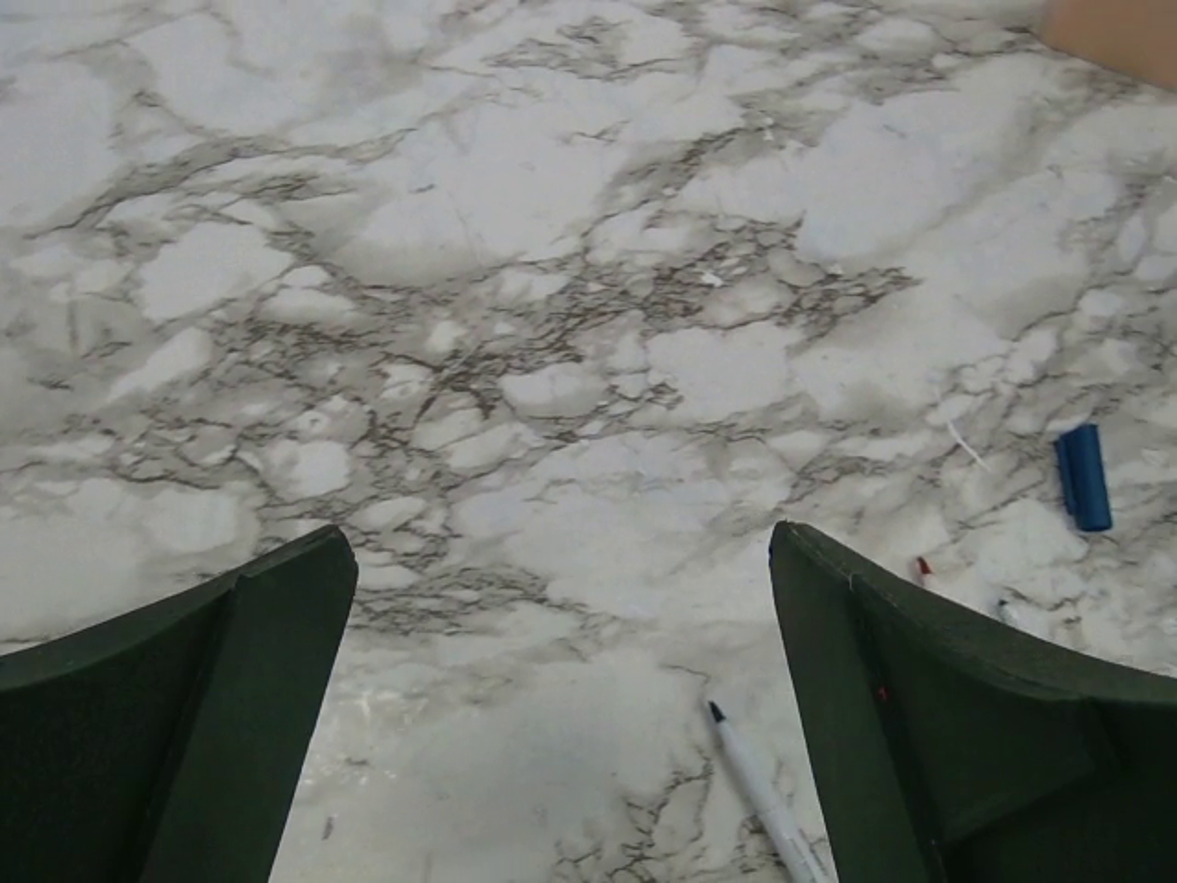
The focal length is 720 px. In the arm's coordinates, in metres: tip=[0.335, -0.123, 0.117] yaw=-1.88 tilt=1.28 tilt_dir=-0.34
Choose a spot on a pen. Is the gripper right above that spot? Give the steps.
Pen: at (795, 850)
Spot straight below the gripper: (548, 626)
Offset right in the picture ≈ 0.078 m
Offset up in the picture ≈ -0.069 m
Picture right, in the arm's axes = (cos(yaw), sin(yaw)) = (cos(-1.88), sin(-1.88)) = (-0.304, -0.953)
Picture up, in the arm's axes = (-sin(yaw), cos(yaw)) = (0.953, -0.304)
Move = offset right × picture right + offset up × picture up = 0.078 × (-0.304, -0.953) + (-0.069) × (0.953, -0.304) = (-0.089, -0.053) m
Goal = tip + move = (0.335, -0.123) + (-0.089, -0.053) = (0.246, -0.176) m
Distance to move = √((-0.089)² + (-0.053)²) = 0.104 m
Lined up (within 0.02 m)? 0.104 ≥ 0.02, so no
